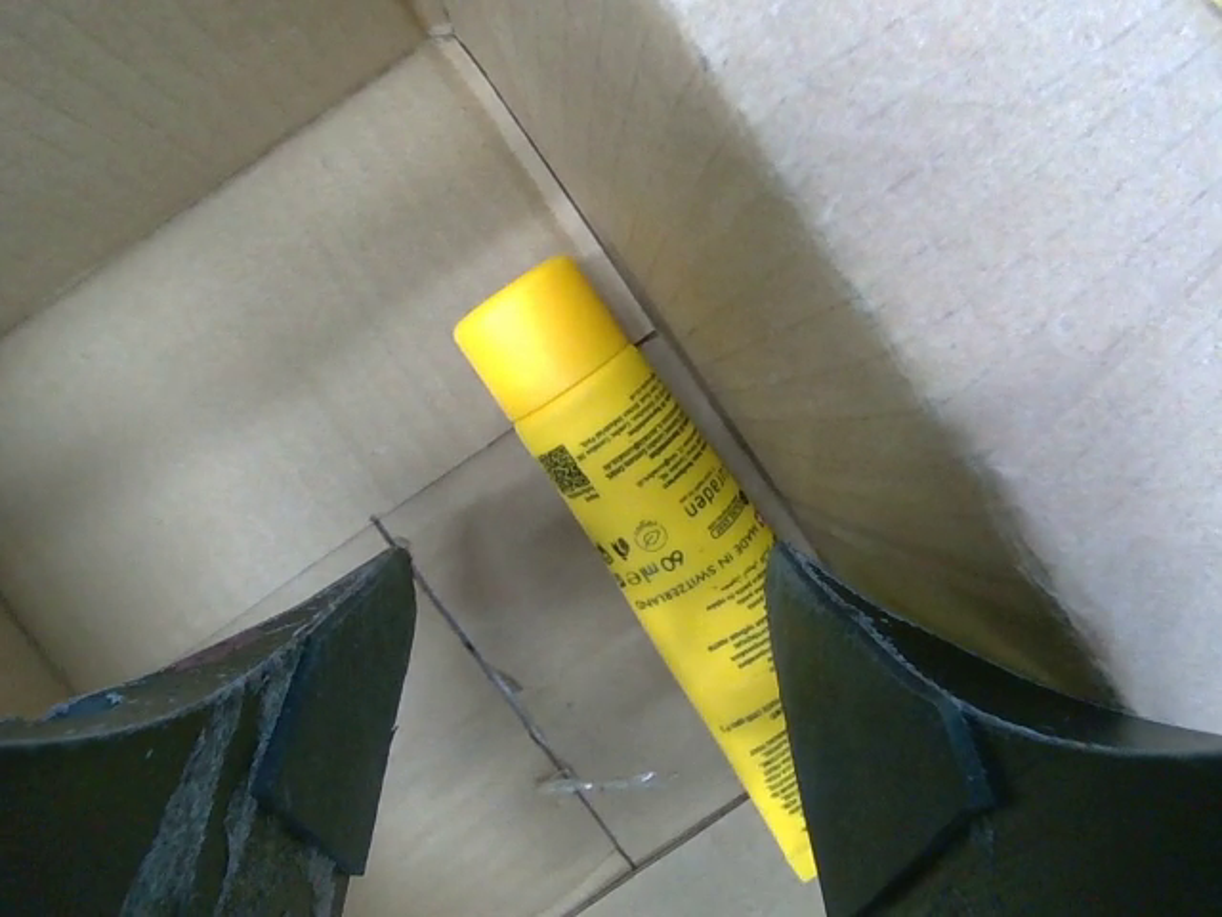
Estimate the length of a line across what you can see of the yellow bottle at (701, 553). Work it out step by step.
Physical size ≈ 3.1 cm
Edge pixels: (628, 601), (759, 517)
Apparent size = √((759 - 628)² + (601 - 517)²) = 156 px
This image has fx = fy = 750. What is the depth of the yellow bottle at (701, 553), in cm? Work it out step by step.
Depth = focal length · physical size / apparent size = 750 · 3.1 / 156 = 14.9 cm
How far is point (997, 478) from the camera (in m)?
0.075
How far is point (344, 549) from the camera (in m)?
0.170
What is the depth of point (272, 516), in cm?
17.0
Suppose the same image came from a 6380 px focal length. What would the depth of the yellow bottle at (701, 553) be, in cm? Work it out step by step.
Depth = focal length · physical size / apparent size = 6380 · 3.1 / 156 = 126.8 cm
